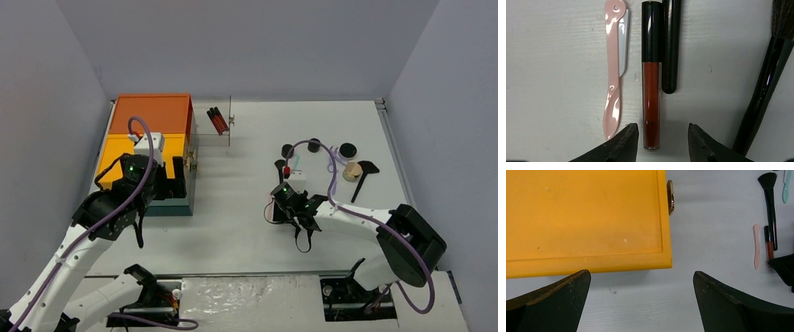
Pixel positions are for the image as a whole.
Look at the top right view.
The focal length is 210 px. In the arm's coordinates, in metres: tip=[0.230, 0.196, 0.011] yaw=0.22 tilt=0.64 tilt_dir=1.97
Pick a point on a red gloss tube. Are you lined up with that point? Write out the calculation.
Red gloss tube: pixel (652, 74)
Spot straight below the gripper: (664, 123)
Offset right in the image ≈ -0.007 m
Offset up in the image ≈ 0.039 m
Image right, in the arm's axes = (cos(yaw), sin(yaw)) = (cos(0.22), sin(0.22)) = (0.976, 0.218)
Image up, in the arm's axes = (-sin(yaw), cos(yaw)) = (-0.218, 0.976)
Move = offset right · image right + offset up · image up = -0.007 · (0.976, 0.218) + 0.039 · (-0.218, 0.976) = (-0.015, 0.037) m
New position = tip + move = (0.230, 0.196) + (-0.015, 0.037) = (0.215, 0.233) m
Distance to move = √((-0.015)² + 0.037²) = 0.040 m
Lined up (within 0.02 m)? 0.040 ≥ 0.02, so no
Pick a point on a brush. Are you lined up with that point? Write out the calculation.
Brush: pixel (782, 53)
Spot straight below the gripper: (664, 123)
Offset right in the image ≈ 0.077 m
Offset up in the image ≈ 0.052 m
Image right, in the arm's axes = (cos(yaw), sin(yaw)) = (cos(0.22), sin(0.22)) = (0.976, 0.218)
Image up, in the arm's axes = (-sin(yaw), cos(yaw)) = (-0.218, 0.976)
Move = offset right · image right + offset up · image up = 0.077 · (0.976, 0.218) + 0.052 · (-0.218, 0.976) = (0.064, 0.068) m
New position = tip + move = (0.230, 0.196) + (0.064, 0.068) = (0.294, 0.264) m
Distance to move = √(0.064² + 0.068²) = 0.093 m
Lined up (within 0.02 m)? 0.093 ≥ 0.02, so no
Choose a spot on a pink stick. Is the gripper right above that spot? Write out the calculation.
Pink stick: pixel (614, 66)
Spot straight below the gripper: (664, 123)
Offset right in the image ≈ -0.037 m
Offset up in the image ≈ 0.044 m
Image right, in the arm's axes = (cos(yaw), sin(yaw)) = (cos(0.22), sin(0.22)) = (0.976, 0.218)
Image up, in the arm's axes = (-sin(yaw), cos(yaw)) = (-0.218, 0.976)
Move = offset right · image right + offset up · image up = -0.037 · (0.976, 0.218) + 0.044 · (-0.218, 0.976) = (-0.046, 0.035) m
New position = tip + move = (0.230, 0.196) + (-0.046, 0.035) = (0.184, 0.231) m
Distance to move = √((-0.046)² + 0.035²) = 0.058 m
Lined up (within 0.02 m)? 0.058 ≥ 0.02, so no
